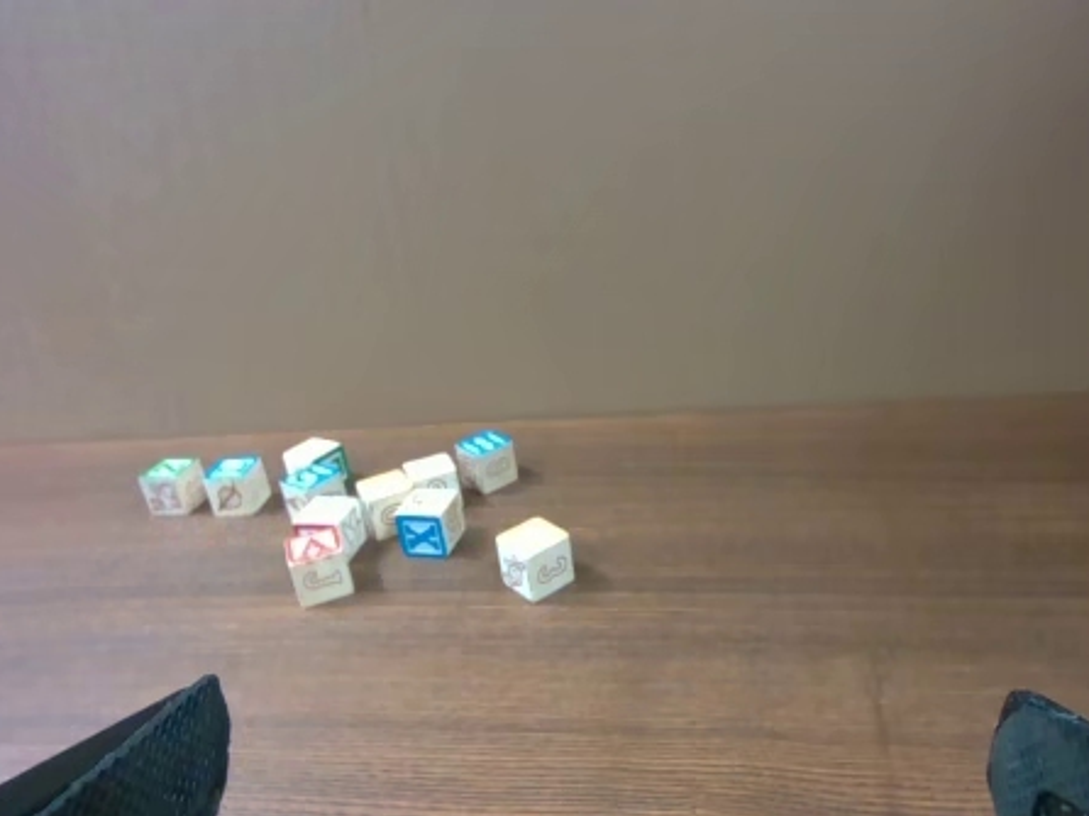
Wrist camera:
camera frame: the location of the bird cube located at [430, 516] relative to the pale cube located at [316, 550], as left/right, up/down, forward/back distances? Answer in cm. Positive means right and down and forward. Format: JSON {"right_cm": 5.7, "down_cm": -1.6, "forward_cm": 2.5}
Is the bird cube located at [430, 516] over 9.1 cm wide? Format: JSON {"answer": false}
